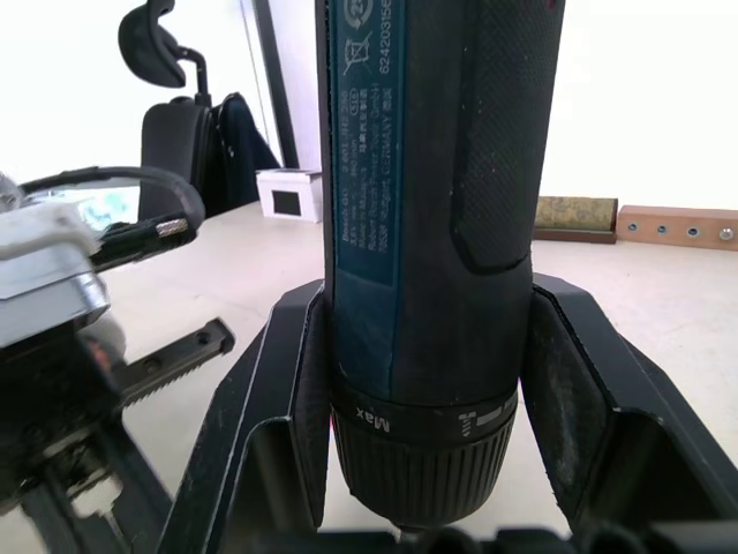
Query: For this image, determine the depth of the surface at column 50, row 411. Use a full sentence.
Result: From the lens, the surface at column 50, row 411 is about 12.5 cm away.
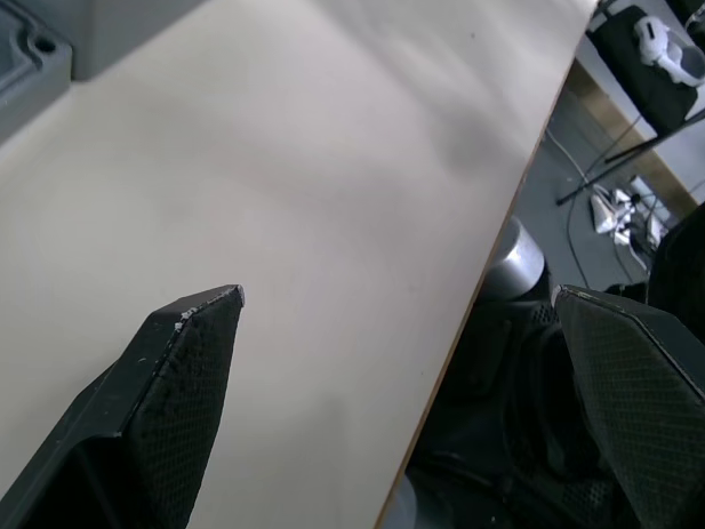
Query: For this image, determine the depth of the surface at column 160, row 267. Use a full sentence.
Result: From the lens, the surface at column 160, row 267 is about 12.6 cm away.
